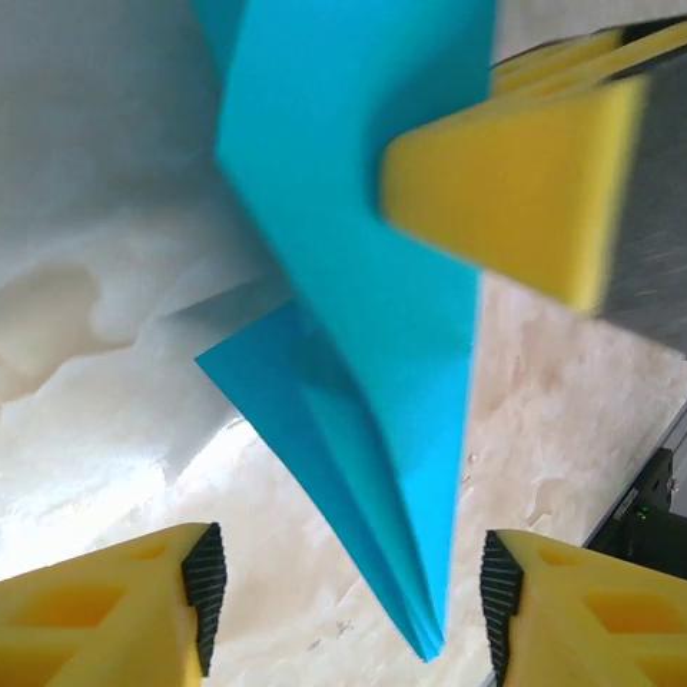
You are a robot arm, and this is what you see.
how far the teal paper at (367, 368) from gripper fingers approximately 0.033 metres
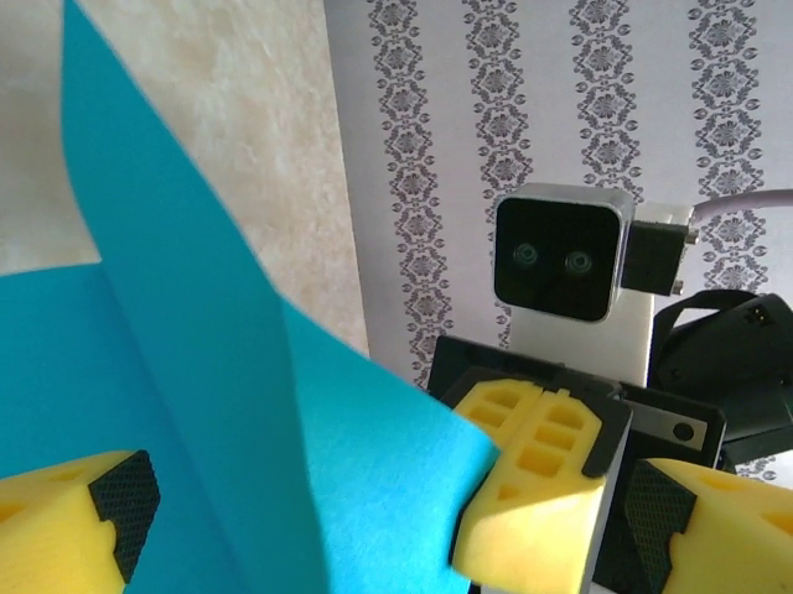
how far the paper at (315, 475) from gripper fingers approximately 0.015 metres
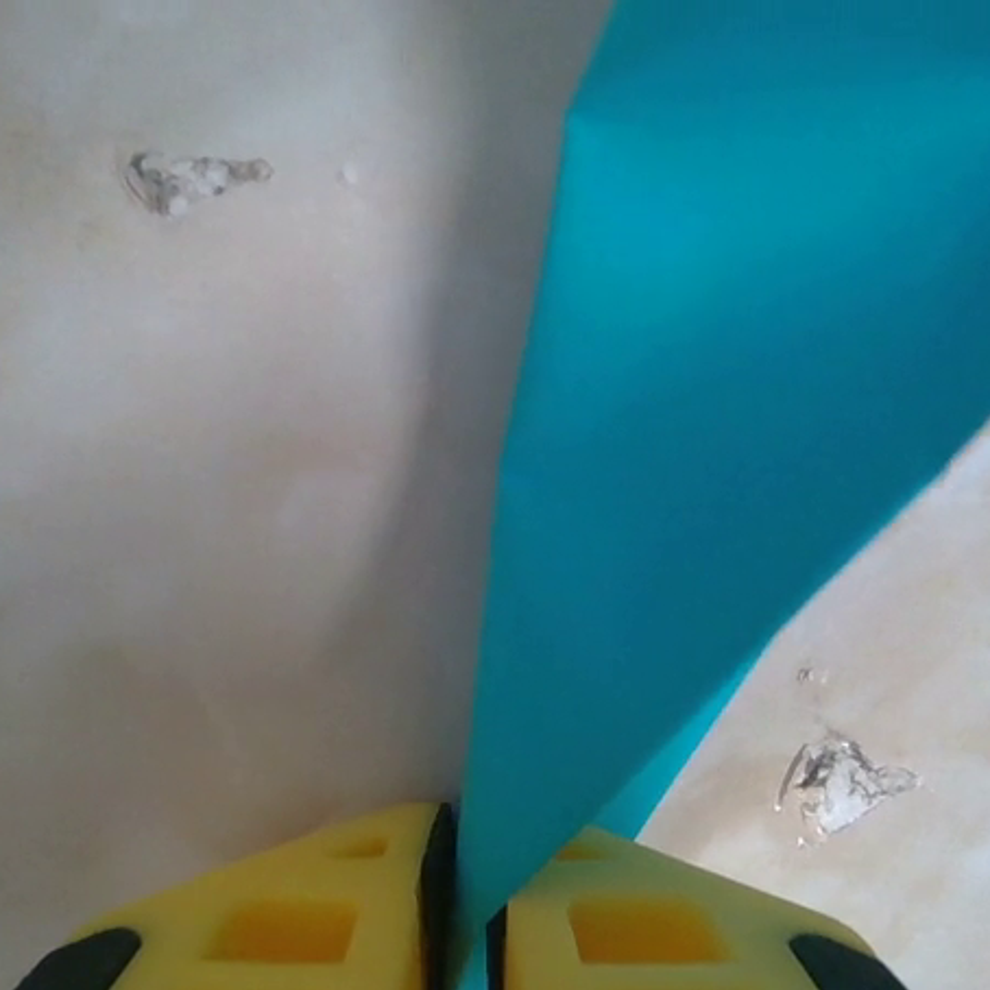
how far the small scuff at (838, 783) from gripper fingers approximately 0.046 metres
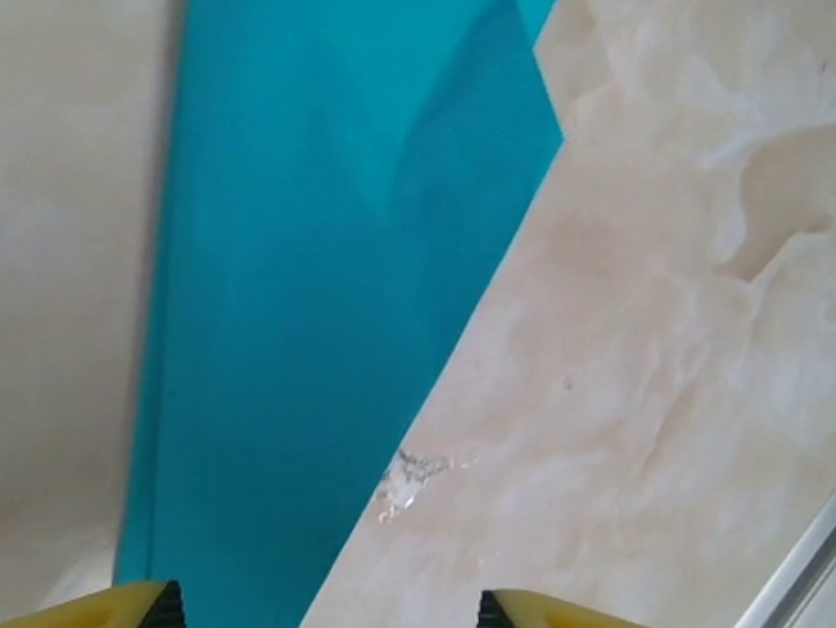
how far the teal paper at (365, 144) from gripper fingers approximately 0.075 metres
